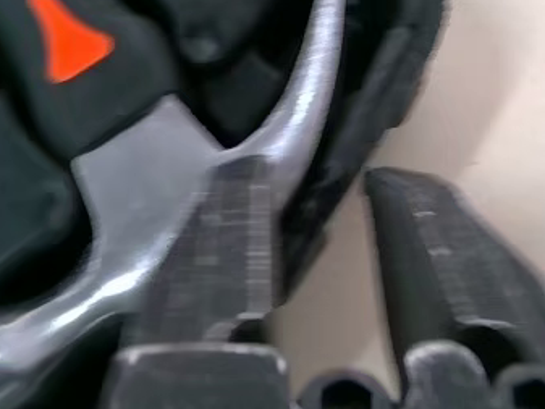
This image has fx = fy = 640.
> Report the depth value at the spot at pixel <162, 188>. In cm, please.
11.7 cm
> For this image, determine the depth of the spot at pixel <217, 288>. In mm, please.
70 mm
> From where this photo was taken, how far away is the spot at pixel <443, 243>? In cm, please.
7.8 cm
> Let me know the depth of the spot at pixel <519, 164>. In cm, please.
12.3 cm
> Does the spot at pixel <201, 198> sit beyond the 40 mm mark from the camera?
Yes
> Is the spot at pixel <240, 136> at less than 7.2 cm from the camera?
No
